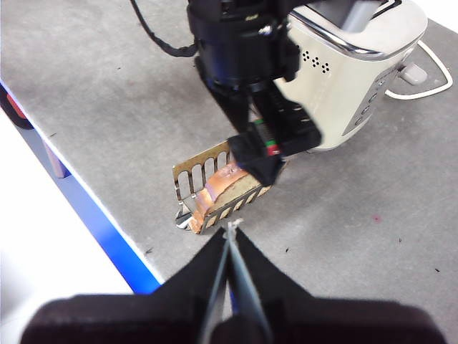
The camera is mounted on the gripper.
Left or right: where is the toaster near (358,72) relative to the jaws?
right
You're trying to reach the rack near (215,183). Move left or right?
left
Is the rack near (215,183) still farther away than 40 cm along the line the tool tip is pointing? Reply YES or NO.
NO
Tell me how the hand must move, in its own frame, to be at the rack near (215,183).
left by 1.6 cm, down by 4.1 cm, forward by 14.7 cm
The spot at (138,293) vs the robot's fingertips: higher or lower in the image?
lower
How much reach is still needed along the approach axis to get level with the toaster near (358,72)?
24.0 cm
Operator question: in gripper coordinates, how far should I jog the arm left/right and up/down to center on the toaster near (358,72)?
right by 13.0 cm, up by 4.6 cm
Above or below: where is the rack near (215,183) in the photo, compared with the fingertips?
above
